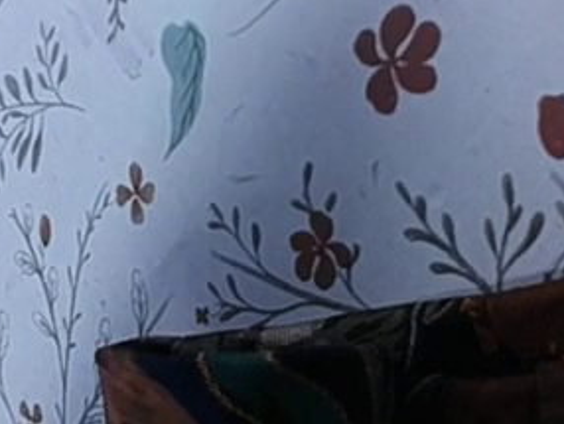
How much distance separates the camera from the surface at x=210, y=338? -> 12 cm
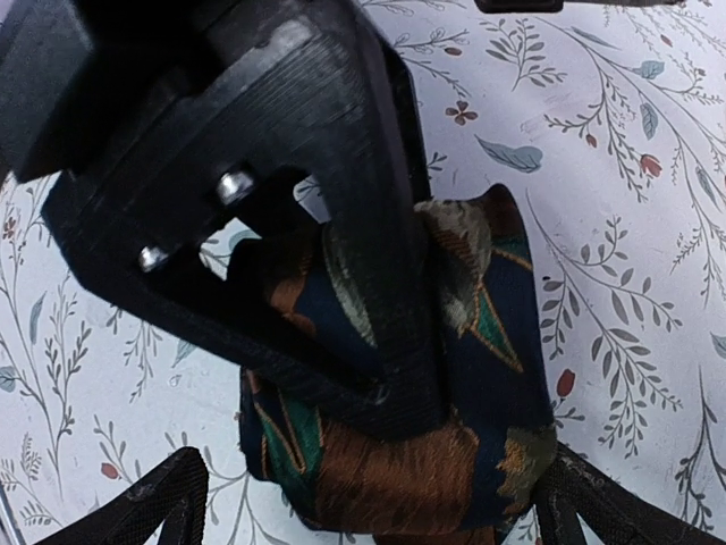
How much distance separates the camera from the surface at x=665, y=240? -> 12 cm
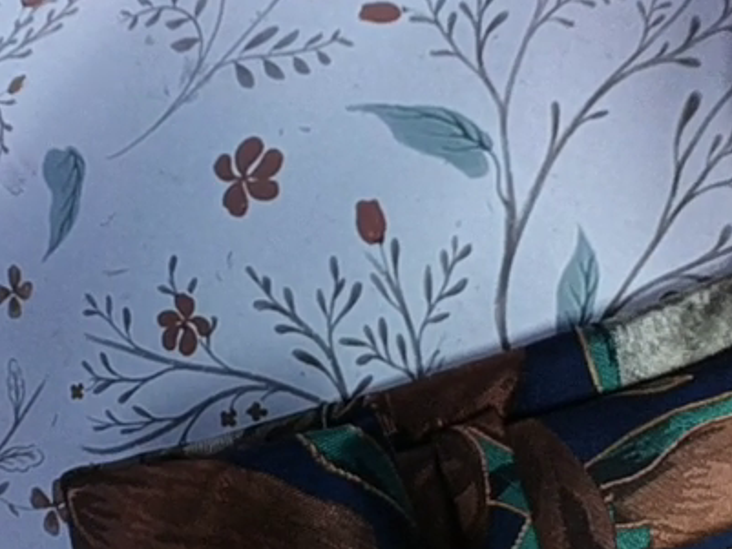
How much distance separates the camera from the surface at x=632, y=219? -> 12 cm
